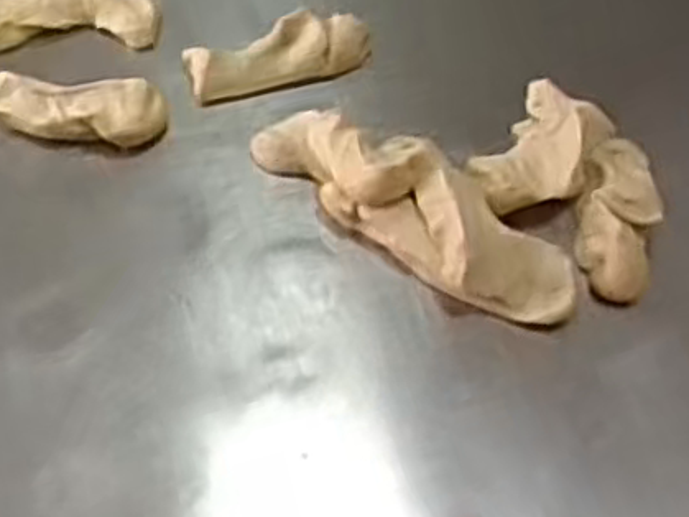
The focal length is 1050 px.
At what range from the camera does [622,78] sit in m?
2.49

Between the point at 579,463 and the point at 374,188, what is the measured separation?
18.7 cm

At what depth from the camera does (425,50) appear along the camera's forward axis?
111.25 inches

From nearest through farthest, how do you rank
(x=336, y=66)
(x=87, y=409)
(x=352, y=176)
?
(x=87, y=409), (x=352, y=176), (x=336, y=66)

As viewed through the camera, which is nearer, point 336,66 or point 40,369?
point 40,369

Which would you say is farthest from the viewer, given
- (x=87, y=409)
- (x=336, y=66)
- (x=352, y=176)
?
(x=336, y=66)

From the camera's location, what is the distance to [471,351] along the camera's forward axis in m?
0.60

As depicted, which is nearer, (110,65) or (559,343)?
(559,343)

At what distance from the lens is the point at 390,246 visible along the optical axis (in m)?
0.62

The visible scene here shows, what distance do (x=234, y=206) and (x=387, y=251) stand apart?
9.8 cm

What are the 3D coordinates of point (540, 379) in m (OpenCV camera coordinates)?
(0.107, 0.067, 0.597)

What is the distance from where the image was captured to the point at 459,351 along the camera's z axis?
602mm

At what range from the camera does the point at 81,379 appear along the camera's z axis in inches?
22.22

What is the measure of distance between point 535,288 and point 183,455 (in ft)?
0.71

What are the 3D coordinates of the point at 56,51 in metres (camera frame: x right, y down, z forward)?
(-0.196, -0.141, 0.701)

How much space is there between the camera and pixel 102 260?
2.014 ft

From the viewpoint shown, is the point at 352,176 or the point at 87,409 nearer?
the point at 87,409

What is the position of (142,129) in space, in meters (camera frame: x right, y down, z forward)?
(-0.127, -0.081, 0.651)

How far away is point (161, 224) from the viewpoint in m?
0.63

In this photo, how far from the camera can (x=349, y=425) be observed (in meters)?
0.57

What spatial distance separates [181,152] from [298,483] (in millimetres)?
236

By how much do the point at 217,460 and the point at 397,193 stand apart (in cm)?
18.6

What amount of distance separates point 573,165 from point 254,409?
24.0 centimetres
